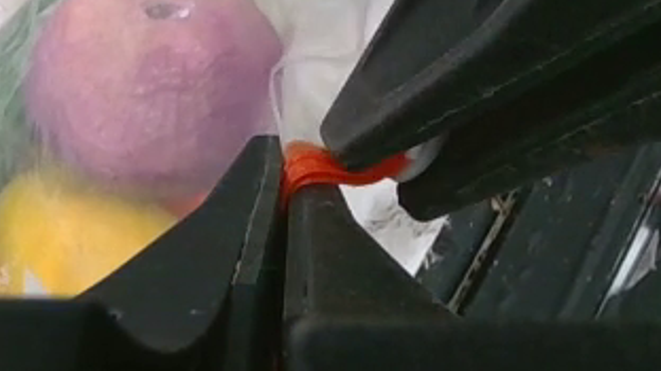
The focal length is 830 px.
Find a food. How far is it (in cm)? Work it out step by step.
Location: (151, 66)
Opposite edges: (30, 54), (270, 105)
Span in pixels = sqrt((270 - 30)^2 + (105 - 54)^2) = 245 px
Physical span ≈ 6.3 cm
Distance from the camera = focal length * physical span / span in pixels = 830 * 6.3 / 245 = 21.3 cm
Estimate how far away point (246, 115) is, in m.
0.212
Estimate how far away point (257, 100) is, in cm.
21.3
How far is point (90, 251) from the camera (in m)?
0.208
